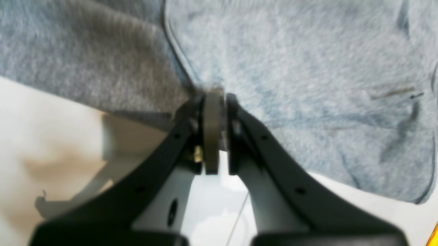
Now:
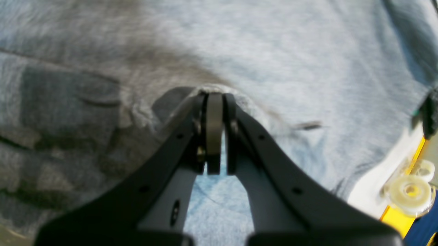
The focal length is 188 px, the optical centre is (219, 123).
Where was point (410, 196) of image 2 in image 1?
out of view
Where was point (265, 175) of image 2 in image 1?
on the gripper
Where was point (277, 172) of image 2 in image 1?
on the gripper
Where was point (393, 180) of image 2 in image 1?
out of view
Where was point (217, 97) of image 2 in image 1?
on the gripper
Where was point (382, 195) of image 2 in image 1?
out of view
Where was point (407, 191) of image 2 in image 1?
out of view
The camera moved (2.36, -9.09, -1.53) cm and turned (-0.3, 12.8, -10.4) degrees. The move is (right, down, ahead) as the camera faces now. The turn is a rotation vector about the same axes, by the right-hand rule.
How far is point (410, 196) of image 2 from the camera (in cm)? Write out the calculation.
Same point in image 1: out of view, so can't triangulate
Estimated depth: about 28.8 cm
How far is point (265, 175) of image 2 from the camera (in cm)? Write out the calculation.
Same point in image 1: it moves with the camera, so can't triangulate
Estimated depth: about 6.5 cm
